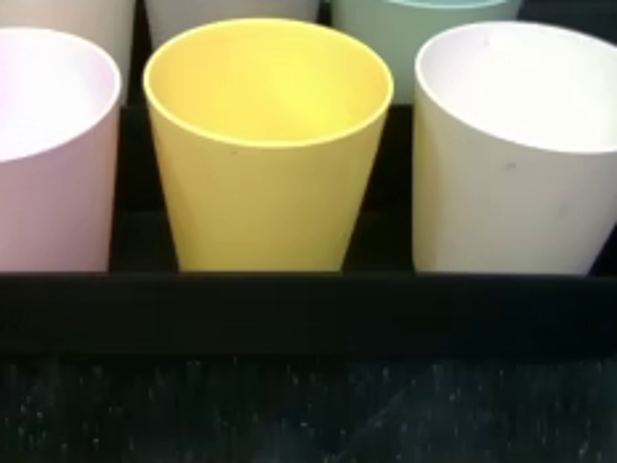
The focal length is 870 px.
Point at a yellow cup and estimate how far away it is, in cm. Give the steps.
Position in the image: (267, 89)
Endpoints: (268, 19), (268, 270)
Size in the image = 270 − 19 = 251 px
Real size ≈ 8.5 cm
Depth = focal length × real size ÷ size in the image = 870 × 8.5 ÷ 251 = 29.5 cm
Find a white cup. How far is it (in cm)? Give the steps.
Position in the image: (546, 107)
Endpoints: (539, 271), (545, 26)
Size in the image = √((545 − 539)² + (271 − 26)²) = 245 px
Real size ≈ 8.1 cm
Depth = focal length × real size ÷ size in the image = 870 × 8.1 ÷ 245 = 28.8 cm
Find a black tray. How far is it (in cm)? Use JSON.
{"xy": [139, 309], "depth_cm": 26.4}
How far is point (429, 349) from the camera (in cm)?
27.9
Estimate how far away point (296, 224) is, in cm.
25.5
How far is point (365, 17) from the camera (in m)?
0.318
